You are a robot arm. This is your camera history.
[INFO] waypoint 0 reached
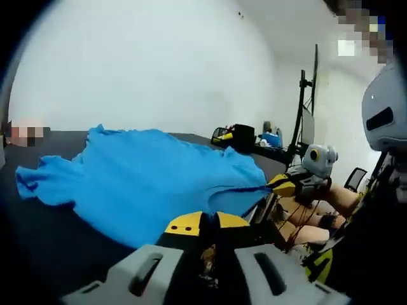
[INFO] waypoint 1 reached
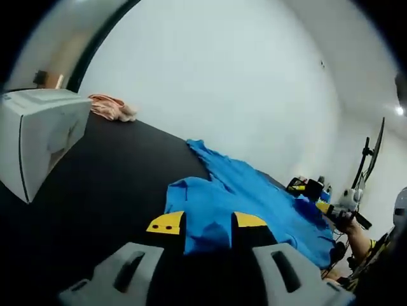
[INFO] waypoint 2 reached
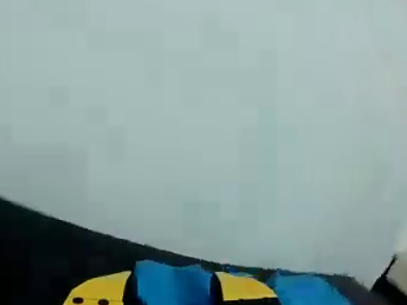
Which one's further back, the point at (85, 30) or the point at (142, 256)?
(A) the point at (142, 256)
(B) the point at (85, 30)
A
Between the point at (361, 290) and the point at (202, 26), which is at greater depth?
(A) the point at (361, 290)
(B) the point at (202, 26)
A
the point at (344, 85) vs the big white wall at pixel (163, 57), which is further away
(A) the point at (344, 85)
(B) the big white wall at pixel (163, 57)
A
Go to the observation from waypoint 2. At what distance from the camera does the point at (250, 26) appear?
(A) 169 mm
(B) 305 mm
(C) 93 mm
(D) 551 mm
B
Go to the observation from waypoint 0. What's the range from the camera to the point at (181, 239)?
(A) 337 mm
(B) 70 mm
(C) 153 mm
B
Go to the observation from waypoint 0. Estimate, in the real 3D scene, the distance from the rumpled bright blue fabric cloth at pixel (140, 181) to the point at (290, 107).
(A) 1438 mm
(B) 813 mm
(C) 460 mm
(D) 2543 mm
D
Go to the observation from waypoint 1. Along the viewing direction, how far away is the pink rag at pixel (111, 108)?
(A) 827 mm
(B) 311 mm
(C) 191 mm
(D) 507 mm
B
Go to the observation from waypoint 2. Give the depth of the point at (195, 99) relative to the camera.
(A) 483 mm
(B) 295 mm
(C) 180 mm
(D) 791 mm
B
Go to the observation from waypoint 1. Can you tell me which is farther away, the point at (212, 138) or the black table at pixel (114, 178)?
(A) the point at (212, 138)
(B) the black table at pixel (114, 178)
A
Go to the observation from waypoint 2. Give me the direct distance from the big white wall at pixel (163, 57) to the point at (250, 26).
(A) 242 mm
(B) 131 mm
B
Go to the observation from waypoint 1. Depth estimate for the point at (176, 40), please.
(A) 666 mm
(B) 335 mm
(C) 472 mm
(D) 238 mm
C
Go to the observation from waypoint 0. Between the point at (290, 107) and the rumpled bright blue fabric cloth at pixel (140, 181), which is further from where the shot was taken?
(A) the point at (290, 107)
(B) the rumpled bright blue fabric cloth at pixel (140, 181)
A
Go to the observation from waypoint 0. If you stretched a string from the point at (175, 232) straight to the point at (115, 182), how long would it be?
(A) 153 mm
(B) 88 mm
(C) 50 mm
A
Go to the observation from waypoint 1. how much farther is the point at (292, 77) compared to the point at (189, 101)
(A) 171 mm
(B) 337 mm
A
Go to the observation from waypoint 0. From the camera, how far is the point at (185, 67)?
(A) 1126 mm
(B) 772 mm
B
